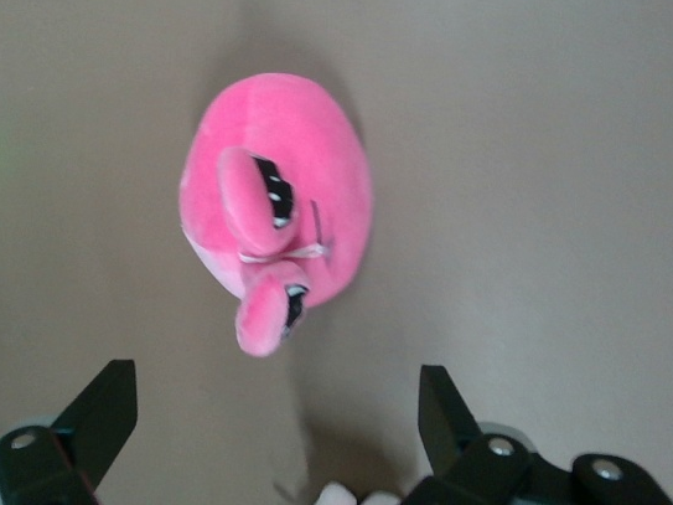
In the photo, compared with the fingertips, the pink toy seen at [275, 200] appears higher.
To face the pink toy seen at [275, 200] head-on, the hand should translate 0.8 centimeters to the left and 6.0 centimeters up.
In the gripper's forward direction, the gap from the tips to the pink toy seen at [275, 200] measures 10.3 centimeters.
